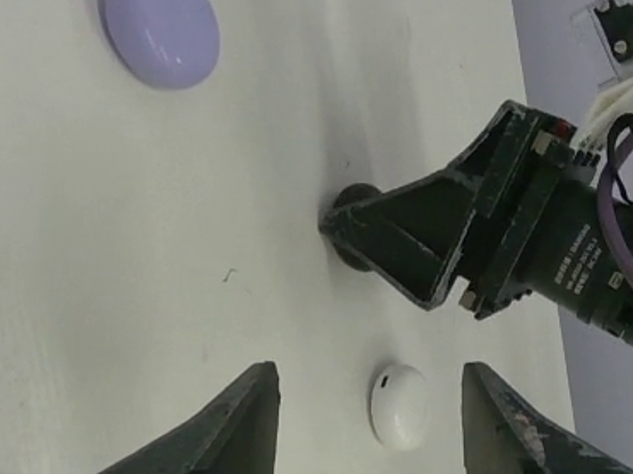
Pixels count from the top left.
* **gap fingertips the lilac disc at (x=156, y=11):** 174 mm
